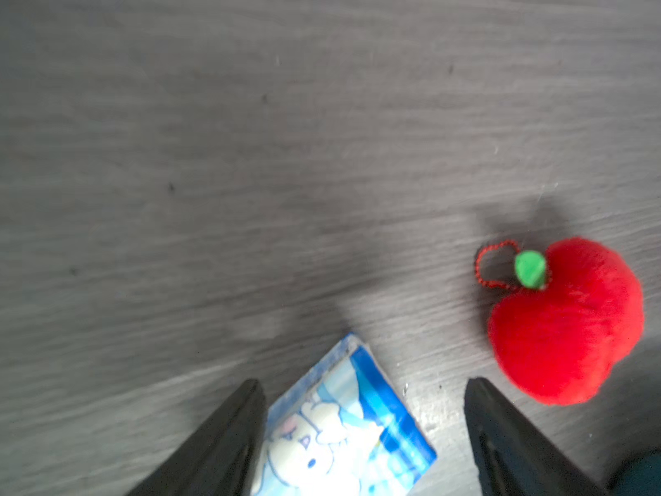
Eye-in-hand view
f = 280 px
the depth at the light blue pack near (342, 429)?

about 9.6 centimetres

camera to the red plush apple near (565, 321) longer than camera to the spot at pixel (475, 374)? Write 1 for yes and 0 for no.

0

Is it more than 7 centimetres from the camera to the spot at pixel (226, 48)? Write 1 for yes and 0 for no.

1

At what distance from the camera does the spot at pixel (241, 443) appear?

about 8.8 centimetres

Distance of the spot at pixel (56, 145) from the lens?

about 10.2 centimetres

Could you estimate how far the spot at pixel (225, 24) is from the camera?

about 10.8 centimetres

